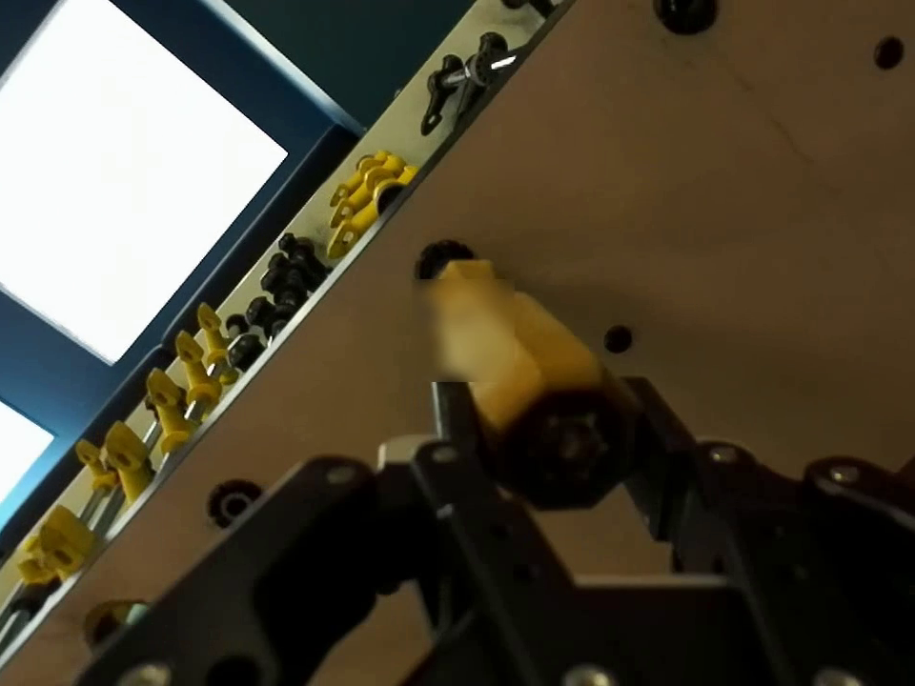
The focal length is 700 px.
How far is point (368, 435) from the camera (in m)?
0.320
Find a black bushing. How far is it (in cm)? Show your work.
Position in the image: (446, 251)
Edges: (415, 269), (465, 245)
Apparent span = sqrt((465 - 415)^2 + (269 - 245)^2) = 55 px
True span: about 2.4 cm
Depth = focal length * true span / apparent span = 700 * 2.4 / 55 = 30.5 cm
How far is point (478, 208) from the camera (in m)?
0.300
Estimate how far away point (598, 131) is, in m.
0.296
